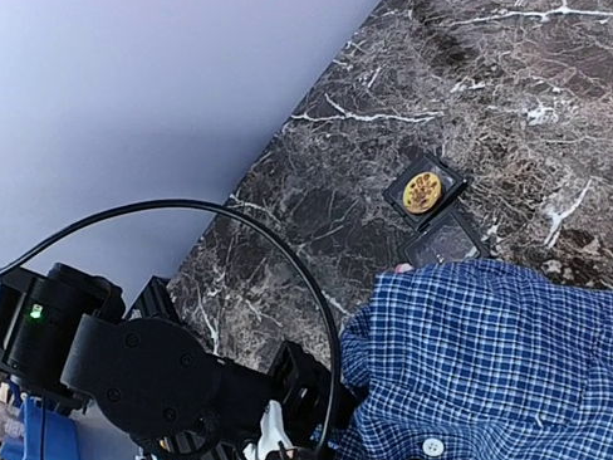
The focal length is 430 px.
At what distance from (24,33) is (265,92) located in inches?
15.25

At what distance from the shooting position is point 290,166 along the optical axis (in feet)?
2.00

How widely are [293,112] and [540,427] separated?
610mm

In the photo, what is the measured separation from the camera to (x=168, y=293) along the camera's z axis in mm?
687

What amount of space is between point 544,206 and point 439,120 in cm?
17.4

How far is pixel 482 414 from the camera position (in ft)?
0.57

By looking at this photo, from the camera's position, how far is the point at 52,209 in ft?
1.93

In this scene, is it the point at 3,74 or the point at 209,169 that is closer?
the point at 3,74

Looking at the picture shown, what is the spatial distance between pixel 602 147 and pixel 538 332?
0.741 feet

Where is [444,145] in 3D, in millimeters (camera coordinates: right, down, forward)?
(146, -90, 435)

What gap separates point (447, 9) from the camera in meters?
0.54

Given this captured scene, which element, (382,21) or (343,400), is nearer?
(343,400)

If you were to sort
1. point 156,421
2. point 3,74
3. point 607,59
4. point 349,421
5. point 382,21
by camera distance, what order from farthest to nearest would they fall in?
point 382,21, point 3,74, point 607,59, point 349,421, point 156,421

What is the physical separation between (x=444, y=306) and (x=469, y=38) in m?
0.42

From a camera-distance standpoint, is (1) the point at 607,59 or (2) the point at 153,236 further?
(2) the point at 153,236

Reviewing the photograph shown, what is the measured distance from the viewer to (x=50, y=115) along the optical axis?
1.760 feet

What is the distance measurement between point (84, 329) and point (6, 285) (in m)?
0.11

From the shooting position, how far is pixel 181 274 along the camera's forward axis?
2.235 feet

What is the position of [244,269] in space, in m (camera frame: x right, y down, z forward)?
(-0.083, 0.053, 0.572)

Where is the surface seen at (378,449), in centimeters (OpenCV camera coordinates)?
(4.2, 12.4, 22.1)

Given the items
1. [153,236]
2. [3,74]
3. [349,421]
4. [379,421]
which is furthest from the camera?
[153,236]

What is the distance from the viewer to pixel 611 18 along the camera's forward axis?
34.6 centimetres

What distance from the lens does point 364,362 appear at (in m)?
0.25
